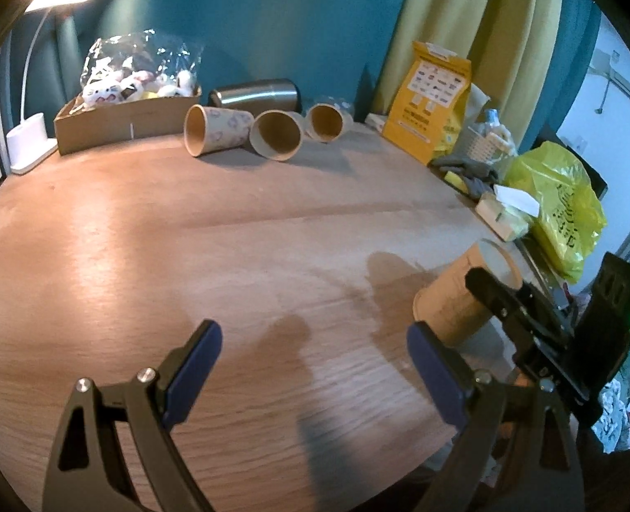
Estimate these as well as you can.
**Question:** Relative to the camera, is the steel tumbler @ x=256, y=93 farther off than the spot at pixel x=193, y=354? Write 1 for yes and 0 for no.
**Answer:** 1

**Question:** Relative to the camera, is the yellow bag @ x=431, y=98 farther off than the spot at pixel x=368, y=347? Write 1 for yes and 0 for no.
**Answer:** 1

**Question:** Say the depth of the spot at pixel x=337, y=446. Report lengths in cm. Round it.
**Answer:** Its depth is about 12 cm.

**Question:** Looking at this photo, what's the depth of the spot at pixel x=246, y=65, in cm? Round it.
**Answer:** Roughly 38 cm.

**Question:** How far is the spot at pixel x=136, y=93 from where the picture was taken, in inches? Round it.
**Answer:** 10 in.

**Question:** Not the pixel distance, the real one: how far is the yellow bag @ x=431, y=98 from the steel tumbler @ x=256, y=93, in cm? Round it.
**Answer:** Roughly 34 cm in a straight line.

